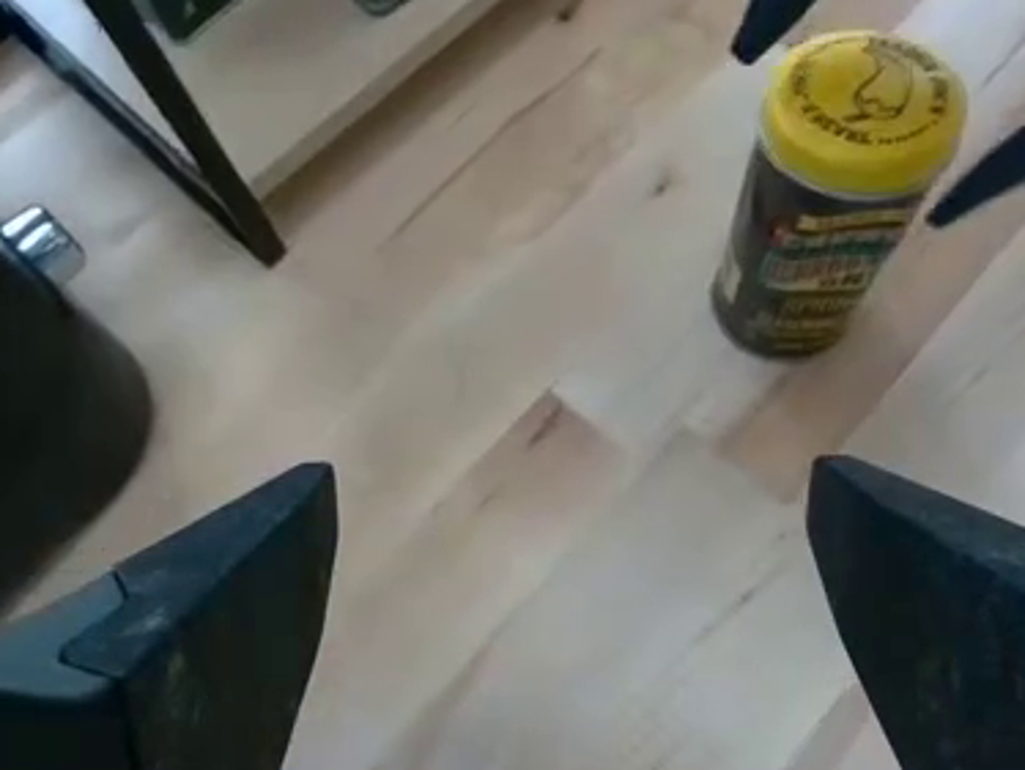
(1) Do you know how wide the yellow-lidded jar is? Measure in mm. Just the number.
Solution: 44
(2) Quick one: depth of the yellow-lidded jar? Measure in mm. Just the number.
Solution: 221
